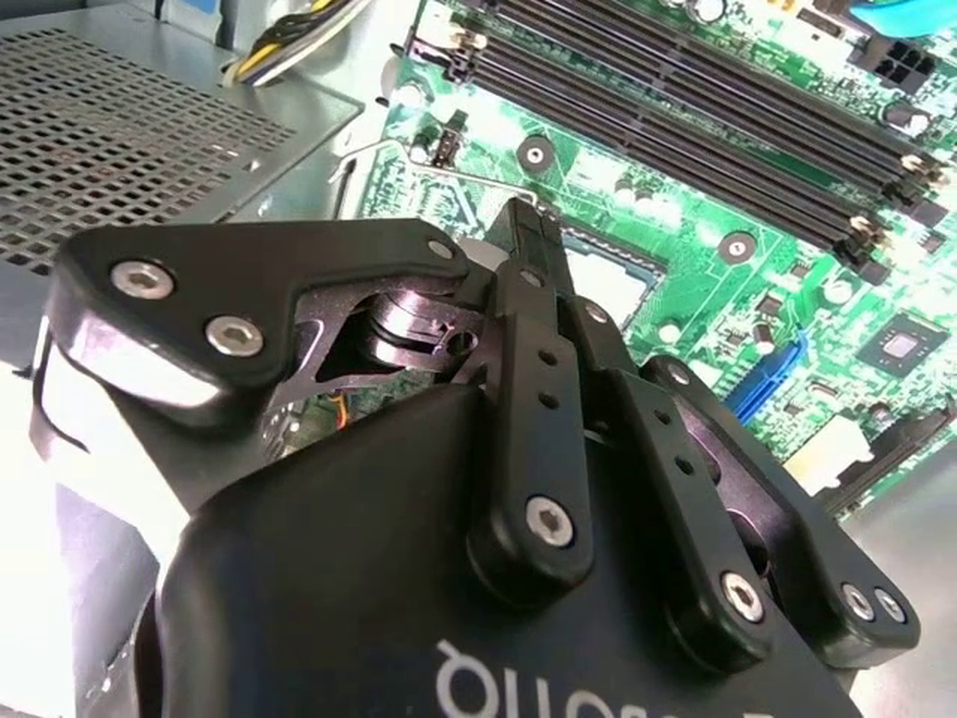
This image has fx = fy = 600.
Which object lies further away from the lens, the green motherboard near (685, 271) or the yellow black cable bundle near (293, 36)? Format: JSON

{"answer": "green motherboard"}

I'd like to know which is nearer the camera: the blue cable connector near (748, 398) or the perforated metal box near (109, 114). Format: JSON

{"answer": "perforated metal box"}

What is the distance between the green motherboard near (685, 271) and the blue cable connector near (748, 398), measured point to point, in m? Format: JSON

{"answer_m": 0.056}

